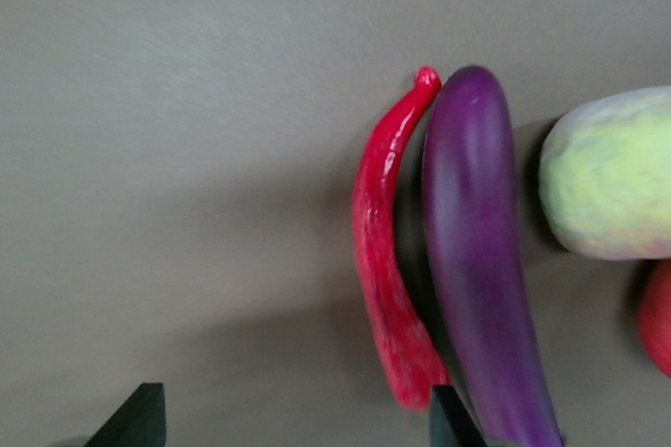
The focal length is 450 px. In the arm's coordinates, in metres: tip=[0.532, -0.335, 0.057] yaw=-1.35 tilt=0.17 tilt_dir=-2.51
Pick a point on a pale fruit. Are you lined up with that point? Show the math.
Pale fruit: pixel (622, 173)
Where the gripper would land: (297, 322)
Gap right in the picture ≈ 0.121 m
Gap up in the picture ≈ 0.077 m
Picture right, in the arm's axes = (cos(yaw), sin(yaw)) = (cos(-1.35), sin(-1.35)) = (0.219, -0.976)
Picture up, in the arm's axes = (-sin(yaw), cos(yaw)) = (0.976, 0.219)
Move = gap right * picture right + gap up * picture up = 0.121 * (0.219, -0.976) + 0.077 * (0.976, 0.219) = (0.102, -0.101) m
Target = tip + move = (0.532, -0.335) + (0.102, -0.101) = (0.634, -0.436) m
Distance to move = sqrt(0.102^2 + (-0.101)^2) = 0.144 m
Lined up (within 0.02 m)? 0.144 >= 0.02, so no
